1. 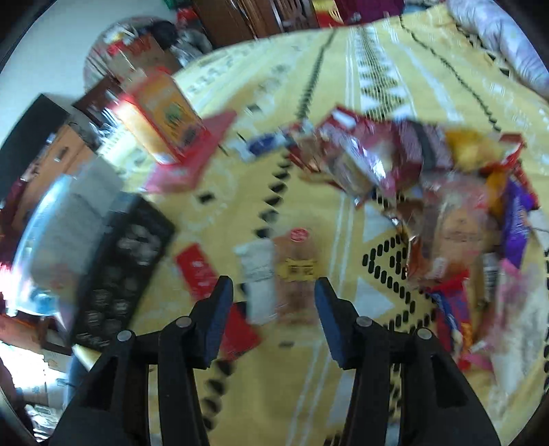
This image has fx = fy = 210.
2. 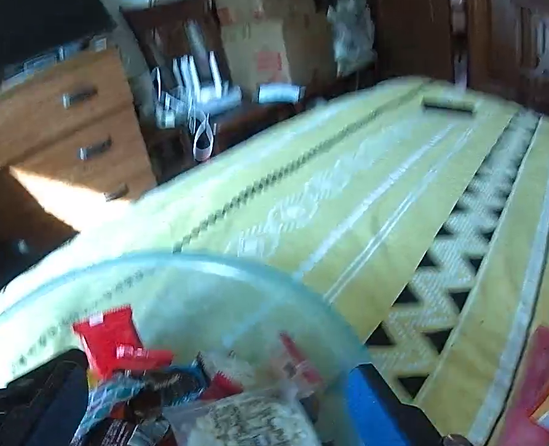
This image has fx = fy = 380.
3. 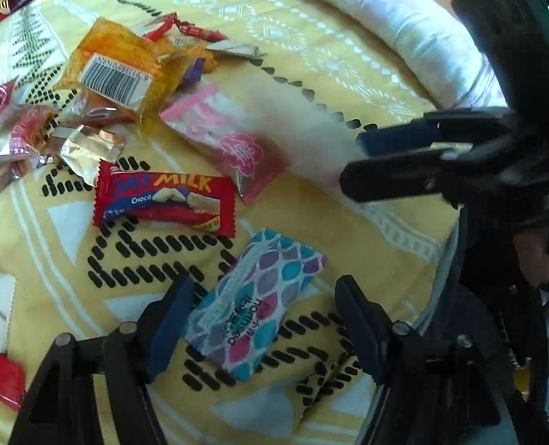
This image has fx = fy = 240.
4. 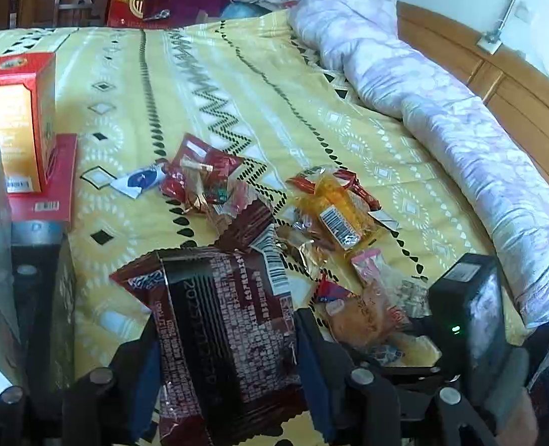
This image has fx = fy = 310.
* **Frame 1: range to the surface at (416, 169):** 132 mm.
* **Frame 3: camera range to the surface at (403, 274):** 132 mm.
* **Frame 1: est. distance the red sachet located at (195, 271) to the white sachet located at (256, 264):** 65 mm.
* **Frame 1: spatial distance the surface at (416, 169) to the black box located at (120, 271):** 290 mm.
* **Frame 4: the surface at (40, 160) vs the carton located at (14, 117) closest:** The carton located at (14, 117).
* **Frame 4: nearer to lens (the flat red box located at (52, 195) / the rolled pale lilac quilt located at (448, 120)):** The flat red box.
